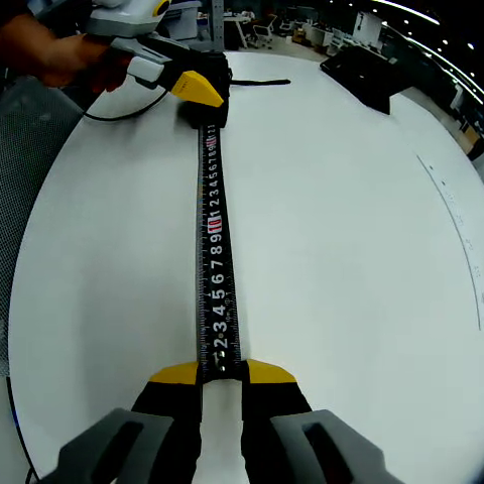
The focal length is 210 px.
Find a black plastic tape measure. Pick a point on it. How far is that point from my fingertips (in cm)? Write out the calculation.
Where the fingertips would meet: at (229, 351), depth ≈ 12.5 cm
Black plastic tape measure: at (217, 322), depth ≈ 11.7 cm
Ahead = object depth − fingertip depth = 11.7 − 12.5 = -0.8 cm
Right of the fingertips ≈ -0.7 cm
Down from the fingertips ≈ -2.3 cm
Total distance = √(ahead² + right² + down²) = √((-0.8)² + (-0.7)² + (-2.3)²) = 2.5 cm
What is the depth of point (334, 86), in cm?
27.5
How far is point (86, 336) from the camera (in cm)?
13.4
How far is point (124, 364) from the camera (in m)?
0.128
